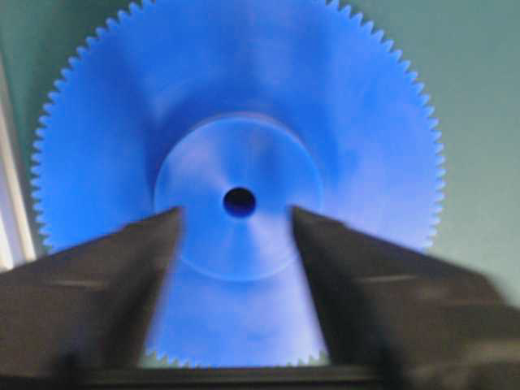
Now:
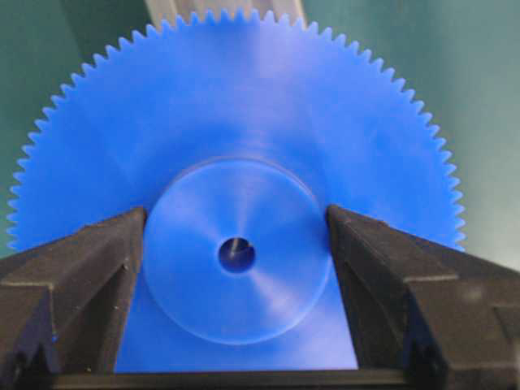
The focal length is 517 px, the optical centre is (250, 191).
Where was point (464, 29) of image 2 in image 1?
out of view
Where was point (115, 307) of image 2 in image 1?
on the gripper
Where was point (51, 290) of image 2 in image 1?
on the gripper
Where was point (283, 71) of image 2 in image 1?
out of view
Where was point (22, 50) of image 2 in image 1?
out of view
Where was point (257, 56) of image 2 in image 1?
out of view
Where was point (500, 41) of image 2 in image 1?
out of view
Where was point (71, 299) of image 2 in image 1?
on the gripper
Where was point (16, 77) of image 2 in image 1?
out of view
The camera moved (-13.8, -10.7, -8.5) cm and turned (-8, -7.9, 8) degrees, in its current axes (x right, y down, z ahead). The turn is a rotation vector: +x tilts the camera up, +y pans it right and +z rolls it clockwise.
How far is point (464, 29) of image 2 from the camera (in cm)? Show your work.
Match in image 1: out of view, so can't triangulate
Estimated depth ≈ 22.7 cm
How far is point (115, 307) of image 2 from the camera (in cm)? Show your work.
Match in image 1: it moves with the camera, so can't triangulate
Estimated depth ≈ 13.6 cm
